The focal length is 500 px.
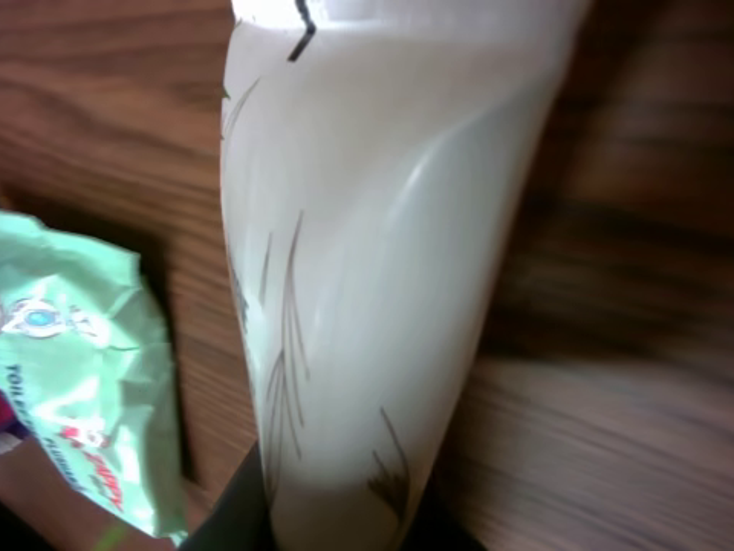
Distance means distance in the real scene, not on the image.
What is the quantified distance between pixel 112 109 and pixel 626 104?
11.2cm

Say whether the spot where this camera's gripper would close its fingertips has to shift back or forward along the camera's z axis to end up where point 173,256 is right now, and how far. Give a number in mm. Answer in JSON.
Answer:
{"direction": "forward", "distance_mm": 38}

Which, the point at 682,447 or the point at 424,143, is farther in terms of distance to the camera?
the point at 682,447

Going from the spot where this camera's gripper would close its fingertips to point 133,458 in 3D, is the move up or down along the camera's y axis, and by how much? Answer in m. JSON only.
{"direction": "down", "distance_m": 0.024}

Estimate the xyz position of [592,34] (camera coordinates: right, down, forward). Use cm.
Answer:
(3.0, -3.3, 6.9)

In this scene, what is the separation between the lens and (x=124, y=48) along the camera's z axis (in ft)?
0.355

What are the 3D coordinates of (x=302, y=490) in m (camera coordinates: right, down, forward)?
(-0.009, 0.028, 0.065)

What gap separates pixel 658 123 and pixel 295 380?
6.0cm

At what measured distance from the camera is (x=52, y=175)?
0.143 metres

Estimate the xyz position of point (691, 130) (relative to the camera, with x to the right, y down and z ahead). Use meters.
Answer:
(0.043, -0.019, 0.069)

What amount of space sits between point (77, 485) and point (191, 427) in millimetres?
48

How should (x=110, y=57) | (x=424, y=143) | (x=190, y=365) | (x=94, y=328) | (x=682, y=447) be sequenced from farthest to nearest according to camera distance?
(x=190, y=365) → (x=94, y=328) → (x=110, y=57) → (x=682, y=447) → (x=424, y=143)

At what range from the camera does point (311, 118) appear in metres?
0.062

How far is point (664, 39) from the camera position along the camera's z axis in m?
0.066

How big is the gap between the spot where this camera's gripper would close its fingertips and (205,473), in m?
0.108

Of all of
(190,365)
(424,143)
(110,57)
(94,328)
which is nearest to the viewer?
(424,143)

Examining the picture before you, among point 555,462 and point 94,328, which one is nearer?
point 555,462

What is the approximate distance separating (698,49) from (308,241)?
5.5cm

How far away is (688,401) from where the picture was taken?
0.085m

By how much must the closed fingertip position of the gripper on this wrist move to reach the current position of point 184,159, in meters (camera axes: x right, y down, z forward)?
(-0.036, -0.062, 0.020)

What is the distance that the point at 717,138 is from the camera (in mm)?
68

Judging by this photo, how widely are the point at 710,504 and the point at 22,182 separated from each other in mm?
197

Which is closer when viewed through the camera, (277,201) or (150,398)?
(277,201)

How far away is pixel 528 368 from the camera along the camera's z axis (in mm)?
96

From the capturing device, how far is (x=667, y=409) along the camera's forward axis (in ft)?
0.287

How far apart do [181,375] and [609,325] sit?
0.415 feet

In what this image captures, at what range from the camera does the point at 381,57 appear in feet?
0.198
